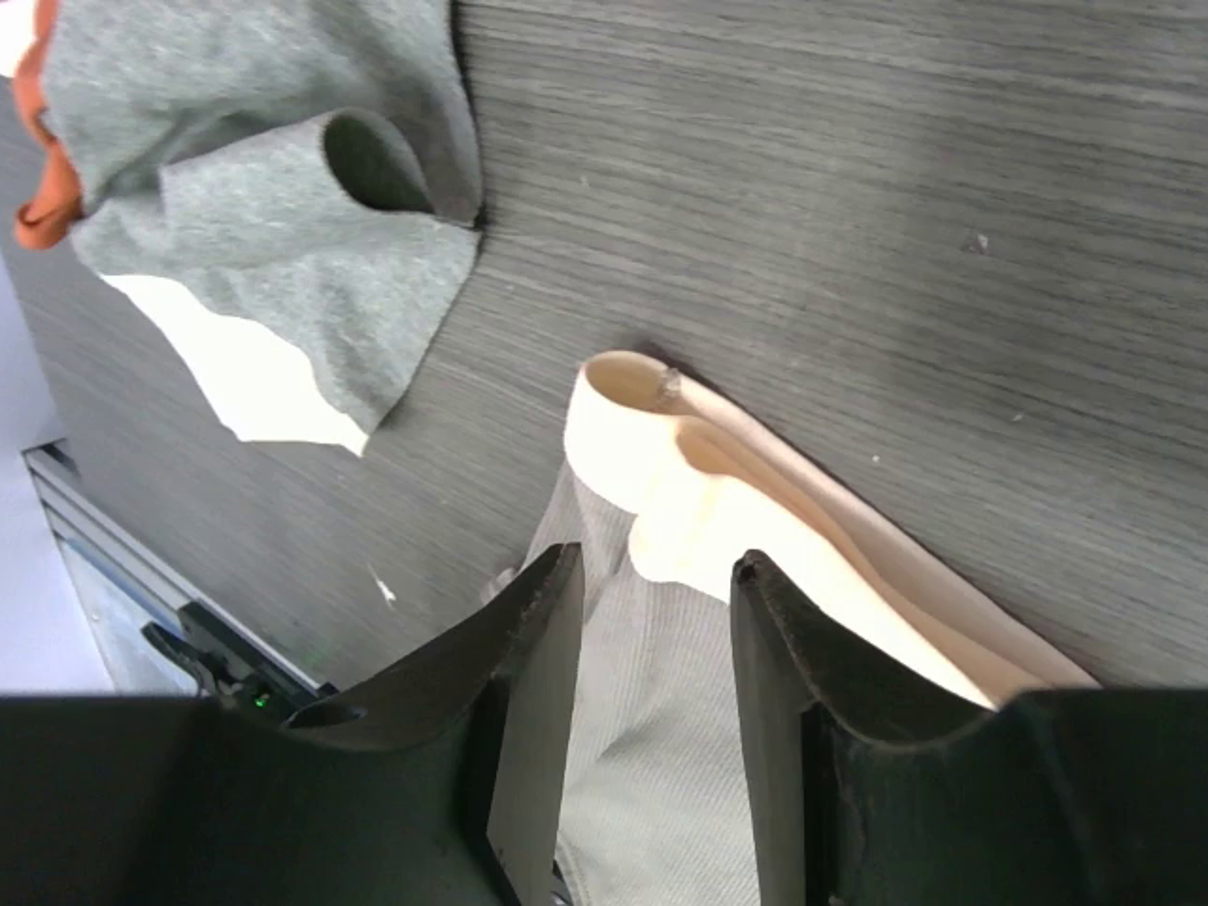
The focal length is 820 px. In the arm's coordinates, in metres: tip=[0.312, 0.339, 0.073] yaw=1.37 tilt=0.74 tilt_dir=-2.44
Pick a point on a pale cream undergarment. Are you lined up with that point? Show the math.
Pale cream undergarment: at (686, 463)
Where the gripper would land, going straight down: (801, 451)
Offset right in the image ~ -0.022 m
Offset up in the image ~ -0.002 m
Image right, in the arm's axes = (cos(yaw), sin(yaw)) = (cos(1.37), sin(1.37)) = (0.199, 0.980)
Image up, in the arm's axes = (-sin(yaw), cos(yaw)) = (-0.980, 0.199)
Move = offset right * image right + offset up * image up = -0.022 * (0.199, 0.980) + (-0.002) * (-0.980, 0.199) = (-0.002, -0.022) m
New position = tip + move = (0.312, 0.339) + (-0.002, -0.022) = (0.310, 0.317) m
Distance to move = sqrt((-0.002)**2 + (-0.022)**2) = 0.022 m
Lined up (within 0.02 m)? 0.022 >= 0.02, so no
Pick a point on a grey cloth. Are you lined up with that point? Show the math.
Grey cloth: at (285, 150)
Where the gripper would land, going straight down: (801, 451)
Offset right in the image ~ -0.112 m
Offset up in the image ~ 0.065 m
Image right, in the arm's axes = (cos(yaw), sin(yaw)) = (cos(1.37), sin(1.37)) = (0.199, 0.980)
Image up, in the arm's axes = (-sin(yaw), cos(yaw)) = (-0.980, 0.199)
Move = offset right * image right + offset up * image up = -0.112 * (0.199, 0.980) + 0.065 * (-0.980, 0.199) = (-0.086, -0.097) m
New position = tip + move = (0.312, 0.339) + (-0.086, -0.097) = (0.226, 0.242) m
Distance to move = sqrt((-0.086)**2 + (-0.097)**2) = 0.130 m
Lined up (within 0.02 m)? 0.130 >= 0.02, so no
